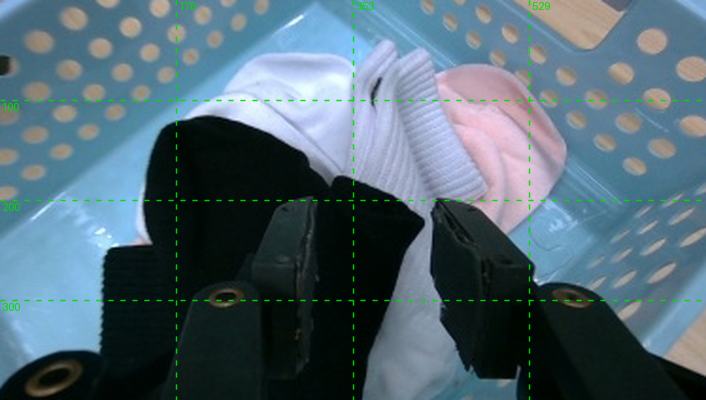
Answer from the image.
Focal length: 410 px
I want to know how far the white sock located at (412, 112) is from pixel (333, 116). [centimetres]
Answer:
4.5 centimeters
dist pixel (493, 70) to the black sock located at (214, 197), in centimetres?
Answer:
13.9 centimeters
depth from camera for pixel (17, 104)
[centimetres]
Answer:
15.7 centimeters
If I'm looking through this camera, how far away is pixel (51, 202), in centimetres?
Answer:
19.7 centimeters
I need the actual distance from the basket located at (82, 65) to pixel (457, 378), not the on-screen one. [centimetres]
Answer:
19.7 centimeters
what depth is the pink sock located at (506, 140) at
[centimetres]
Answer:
18.4 centimeters
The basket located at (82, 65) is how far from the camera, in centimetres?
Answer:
16.4 centimeters
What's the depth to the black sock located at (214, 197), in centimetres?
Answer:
17.1 centimeters
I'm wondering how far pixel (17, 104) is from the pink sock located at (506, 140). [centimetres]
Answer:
20.2 centimeters
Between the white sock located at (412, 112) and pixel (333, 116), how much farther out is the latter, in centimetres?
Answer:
2.9 centimeters
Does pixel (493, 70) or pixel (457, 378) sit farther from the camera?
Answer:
pixel (493, 70)
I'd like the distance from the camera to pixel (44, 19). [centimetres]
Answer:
14.4 centimeters
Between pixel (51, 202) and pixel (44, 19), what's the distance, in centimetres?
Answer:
9.3 centimeters
